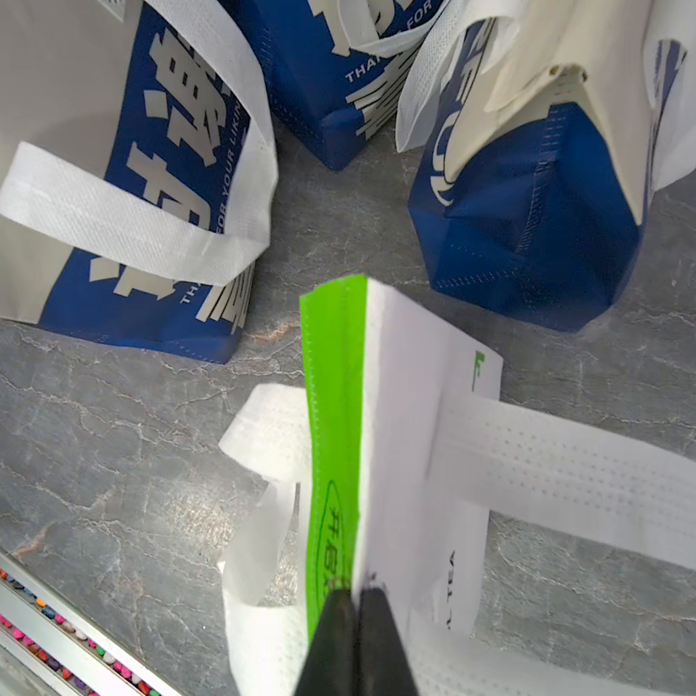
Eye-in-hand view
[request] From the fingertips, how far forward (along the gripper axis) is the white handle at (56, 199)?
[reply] 112 mm.
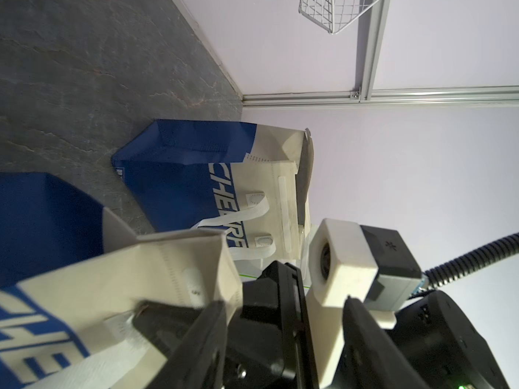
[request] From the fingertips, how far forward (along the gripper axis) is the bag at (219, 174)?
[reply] 224 mm.
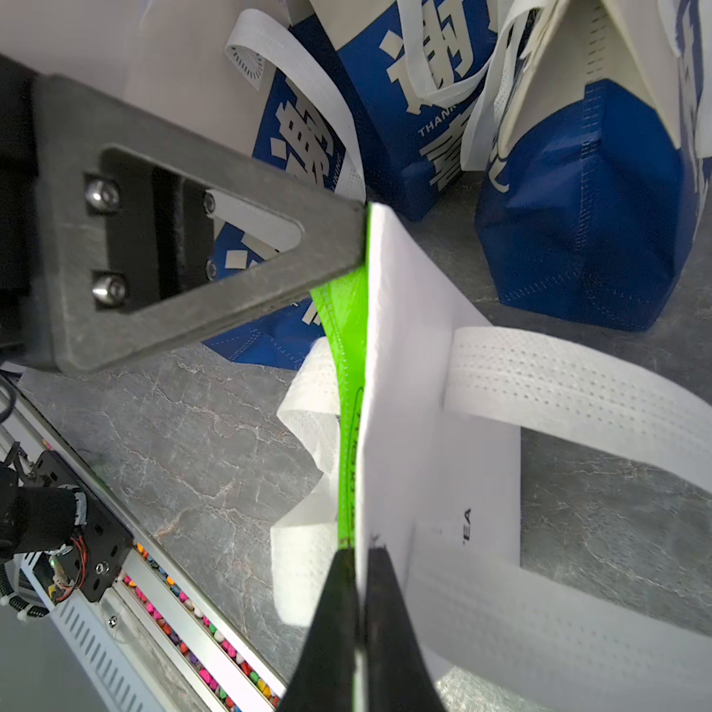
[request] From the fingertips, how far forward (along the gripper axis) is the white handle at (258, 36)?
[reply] 209 mm.
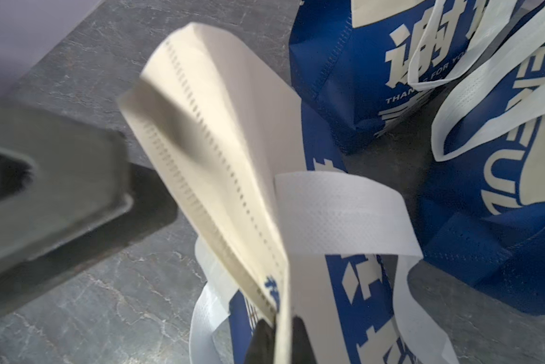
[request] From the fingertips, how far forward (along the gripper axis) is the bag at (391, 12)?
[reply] 161 mm.
